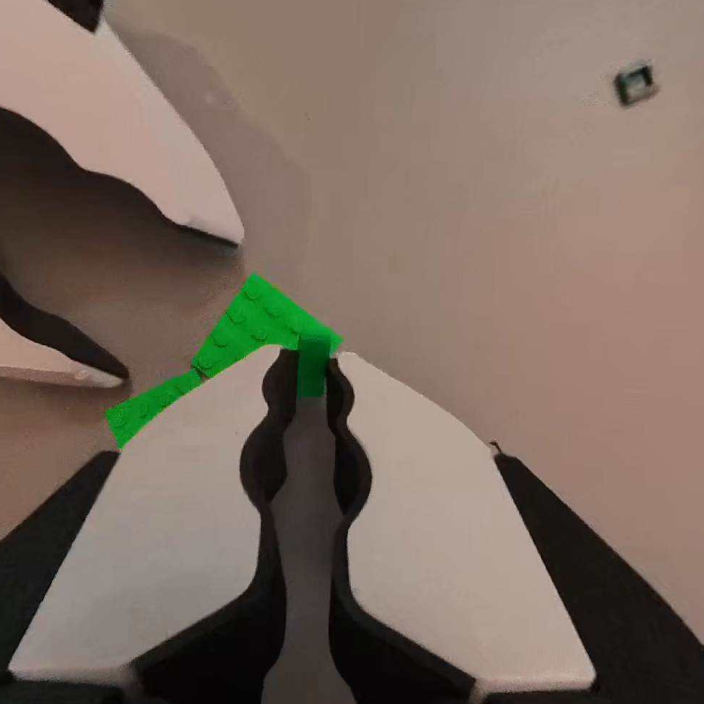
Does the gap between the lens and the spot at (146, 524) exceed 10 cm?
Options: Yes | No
No
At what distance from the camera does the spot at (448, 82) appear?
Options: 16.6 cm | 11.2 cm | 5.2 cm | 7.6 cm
16.6 cm
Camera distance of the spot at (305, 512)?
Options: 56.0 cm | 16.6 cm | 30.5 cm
16.6 cm
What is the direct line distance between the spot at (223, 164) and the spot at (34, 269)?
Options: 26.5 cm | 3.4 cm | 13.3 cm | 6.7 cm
6.7 cm
